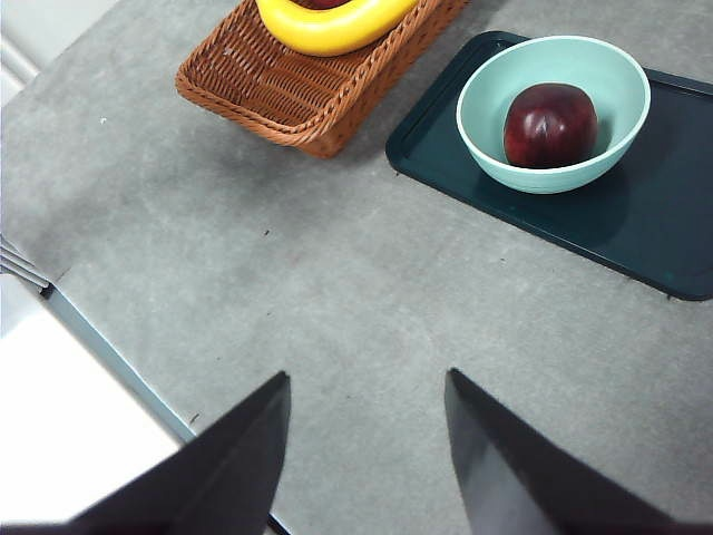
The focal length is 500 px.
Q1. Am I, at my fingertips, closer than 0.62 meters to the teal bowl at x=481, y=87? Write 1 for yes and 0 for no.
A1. 1

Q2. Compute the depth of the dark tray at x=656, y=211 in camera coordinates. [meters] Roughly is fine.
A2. roughly 0.34 meters

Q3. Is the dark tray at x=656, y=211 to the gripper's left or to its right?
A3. right

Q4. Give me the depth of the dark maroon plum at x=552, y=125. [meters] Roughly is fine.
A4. roughly 0.33 meters

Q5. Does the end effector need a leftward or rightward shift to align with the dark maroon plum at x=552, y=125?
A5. right

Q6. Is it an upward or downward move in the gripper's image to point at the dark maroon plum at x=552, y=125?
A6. up

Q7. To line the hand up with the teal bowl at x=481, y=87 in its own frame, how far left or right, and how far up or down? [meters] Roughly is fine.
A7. right 0.09 meters; up 0.06 meters

